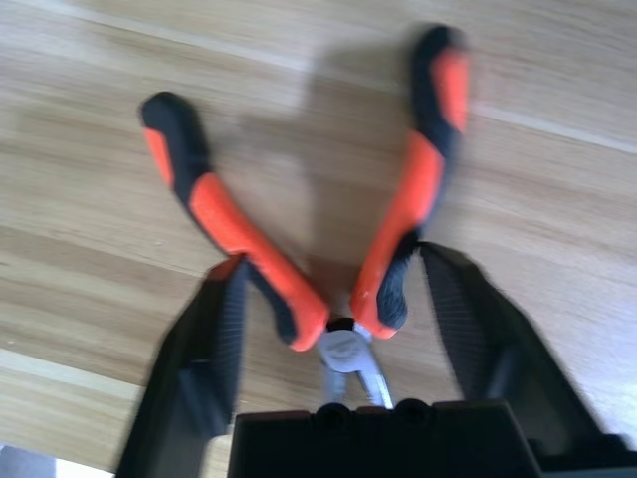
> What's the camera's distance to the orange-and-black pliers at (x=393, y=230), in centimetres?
12.7 centimetres
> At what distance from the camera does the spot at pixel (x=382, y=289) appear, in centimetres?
13.1 centimetres
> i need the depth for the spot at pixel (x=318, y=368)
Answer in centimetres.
16.1 centimetres
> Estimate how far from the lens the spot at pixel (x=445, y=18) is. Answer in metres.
0.114 metres
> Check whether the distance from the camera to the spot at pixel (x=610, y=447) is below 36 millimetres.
No
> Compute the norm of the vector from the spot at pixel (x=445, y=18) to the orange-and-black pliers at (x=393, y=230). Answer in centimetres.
6.5 centimetres
